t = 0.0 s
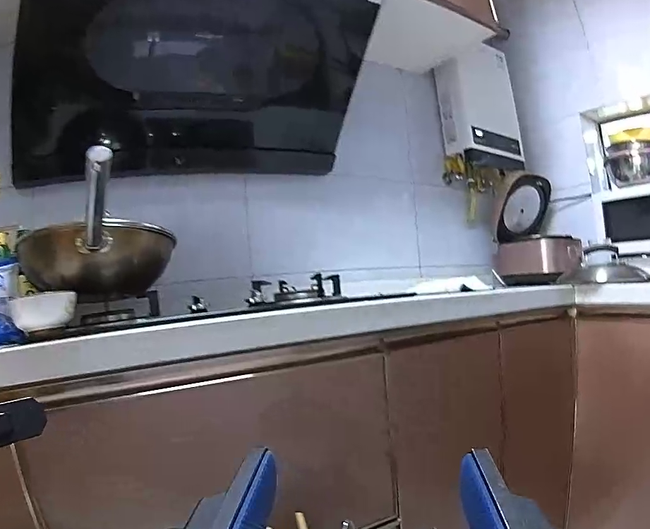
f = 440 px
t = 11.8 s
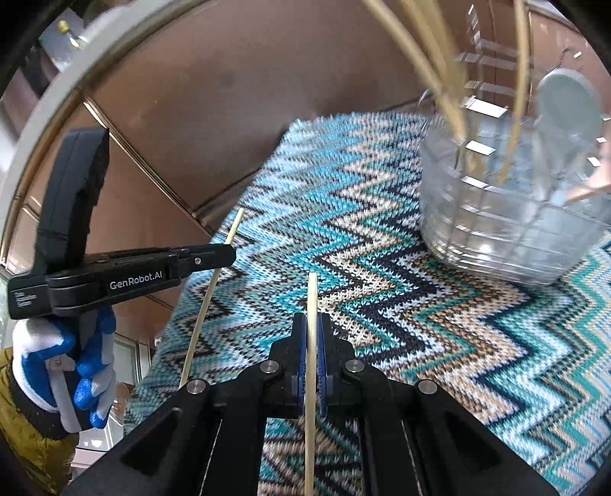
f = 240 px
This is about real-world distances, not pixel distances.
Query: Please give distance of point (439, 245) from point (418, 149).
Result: About 14.4 cm.
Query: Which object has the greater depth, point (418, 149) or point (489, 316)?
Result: Point (418, 149) is more distant.
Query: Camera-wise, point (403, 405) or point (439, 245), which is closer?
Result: It looks like point (403, 405) is nearer.
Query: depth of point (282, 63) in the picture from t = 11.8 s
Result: The depth is 25.9 cm.
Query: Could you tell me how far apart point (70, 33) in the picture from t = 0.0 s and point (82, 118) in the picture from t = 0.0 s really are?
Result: 21.2 cm or so.
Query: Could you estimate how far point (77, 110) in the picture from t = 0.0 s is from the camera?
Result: Roughly 85.0 cm from the viewpoint.
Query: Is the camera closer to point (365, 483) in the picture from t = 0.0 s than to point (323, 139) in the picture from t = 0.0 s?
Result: Yes.
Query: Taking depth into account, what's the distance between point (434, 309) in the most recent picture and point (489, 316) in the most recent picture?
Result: Roughly 4.5 cm in a straight line.
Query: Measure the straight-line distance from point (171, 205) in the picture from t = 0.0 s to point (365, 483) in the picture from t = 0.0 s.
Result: Around 84.6 cm.
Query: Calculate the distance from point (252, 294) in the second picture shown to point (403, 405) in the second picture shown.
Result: Roughly 17.3 cm in a straight line.
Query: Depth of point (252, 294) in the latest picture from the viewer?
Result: Looks like 21.3 cm.
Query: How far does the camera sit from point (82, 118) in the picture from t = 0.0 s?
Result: Estimated at 86.8 cm.
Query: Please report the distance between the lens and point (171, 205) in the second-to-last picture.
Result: The camera is 111.5 cm from point (171, 205) in the second-to-last picture.
